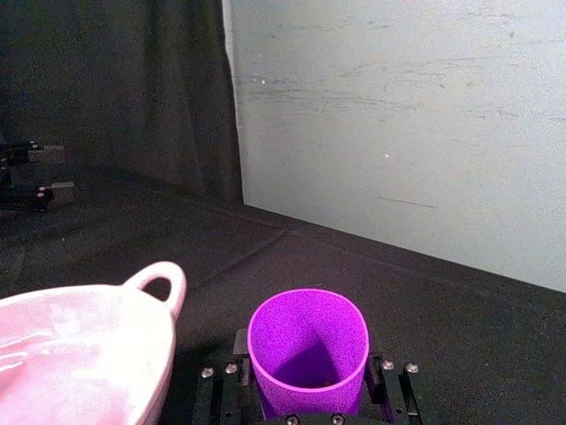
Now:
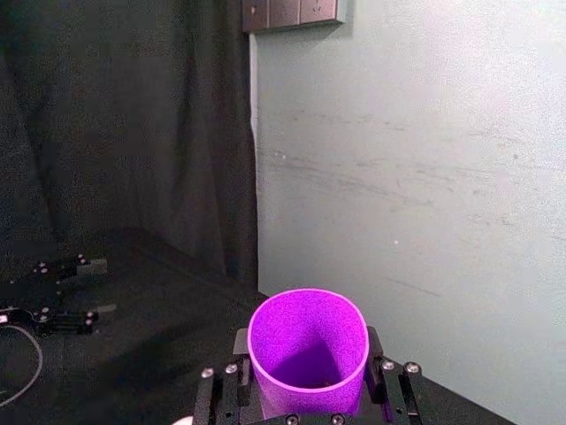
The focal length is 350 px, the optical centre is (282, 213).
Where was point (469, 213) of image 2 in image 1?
[462, 109]
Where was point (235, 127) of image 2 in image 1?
[209, 52]
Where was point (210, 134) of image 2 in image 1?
[182, 61]
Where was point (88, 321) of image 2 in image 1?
[41, 194]
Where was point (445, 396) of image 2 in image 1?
[450, 267]
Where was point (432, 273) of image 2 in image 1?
[426, 182]
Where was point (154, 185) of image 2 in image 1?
[125, 120]
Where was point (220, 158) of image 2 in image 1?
[195, 89]
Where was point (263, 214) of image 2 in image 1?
[245, 150]
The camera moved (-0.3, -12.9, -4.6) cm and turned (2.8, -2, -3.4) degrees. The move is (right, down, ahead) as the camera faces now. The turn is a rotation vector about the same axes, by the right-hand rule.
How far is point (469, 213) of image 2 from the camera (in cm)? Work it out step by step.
In image 1: (462, 109)
Lens distortion: small
Corrected for the turn = (462, 109) rotated by (-2.8, 2, 3.4) degrees = (481, 137)
Shift in y = 137 - 213 = -76 px
Pixels from centre = 137 - 213 = -76 px
Depth = (focal length * move down - pixels from centre * move ahead) / shift = (350 * (-12.9) - (-76) * (-4.6)) / (-76) = (-4515 - 349.6) / (-76) = -4864.6 / (-76) = 64.0 cm
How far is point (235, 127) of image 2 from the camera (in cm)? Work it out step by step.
In image 1: (209, 52)
Lens distortion: small
Corrected for the turn = (209, 52) rotated by (-2.8, 2, 3.4) degrees = (232, 70)
Shift in y = 70 - 127 = -57 px
Pixels from centre = 70 - 213 = -143 px
Depth = (focal length * move down - pixels from centre * move ahead) / shift = (350 * (-12.9) - (-143) * (-4.6)) / (-57) = (-4515 - 657.8) / (-57) = -5172.8 / (-57) = 90.8 cm
